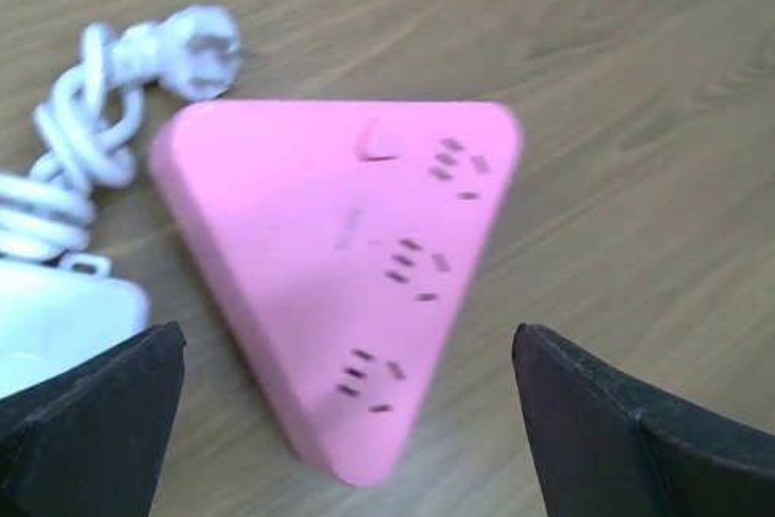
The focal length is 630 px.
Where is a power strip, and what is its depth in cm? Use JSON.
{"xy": [334, 219], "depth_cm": 20.1}
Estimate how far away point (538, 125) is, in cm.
28.2
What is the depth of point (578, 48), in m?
0.296
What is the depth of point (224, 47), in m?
0.219
